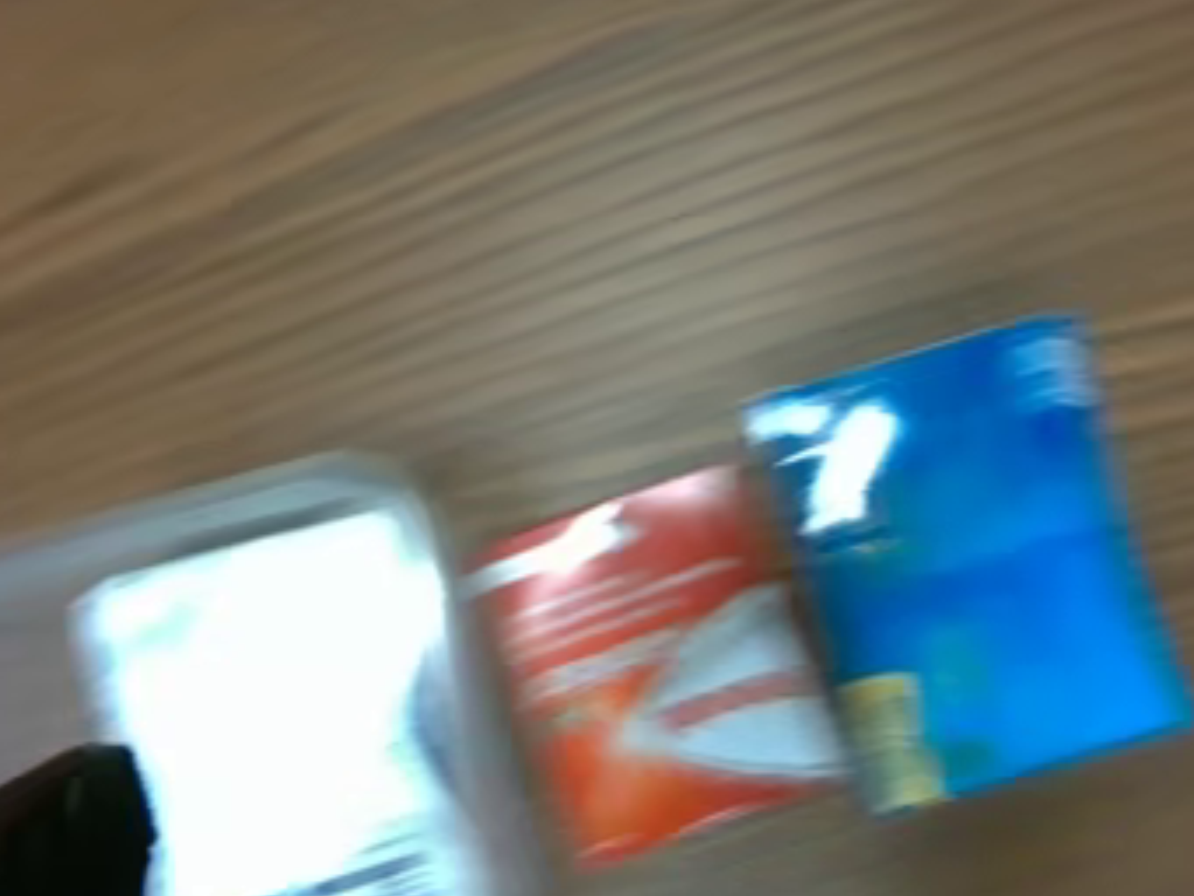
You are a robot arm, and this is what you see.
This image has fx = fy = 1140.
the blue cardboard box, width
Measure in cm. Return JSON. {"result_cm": 8.3}
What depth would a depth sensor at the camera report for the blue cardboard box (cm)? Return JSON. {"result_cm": 28.8}
